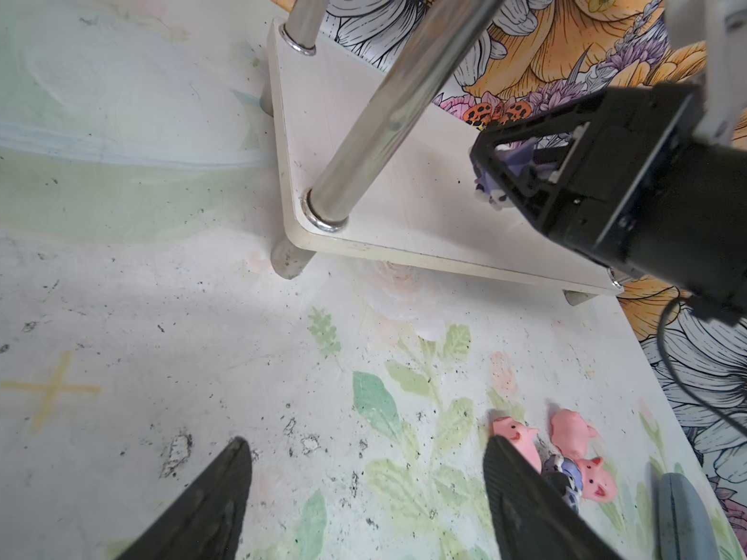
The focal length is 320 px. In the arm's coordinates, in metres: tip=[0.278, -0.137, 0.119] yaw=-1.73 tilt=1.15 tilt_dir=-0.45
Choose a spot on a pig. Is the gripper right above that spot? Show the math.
Pig: pixel (570, 431)
Where the gripper would land: (255, 485)
Error right in the image ~ 0.296 m
Error up in the image ~ 0.047 m
Image right, in the arm's axes = (cos(yaw), sin(yaw)) = (cos(-1.73), sin(-1.73)) = (-0.159, -0.987)
Image up, in the arm's axes = (-sin(yaw), cos(yaw)) = (0.987, -0.159)
Move = error right * image right + error up * image up = 0.296 * (-0.159, -0.987) + 0.047 * (0.987, -0.159) = (-0.001, -0.300) m
Goal = tip + move = (0.278, -0.137) + (-0.001, -0.300) = (0.277, -0.437) m
Distance to move = sqrt((-0.001)**2 + (-0.300)**2) = 0.300 m
Lined up (within 0.02 m)? 0.300 >= 0.02, so no
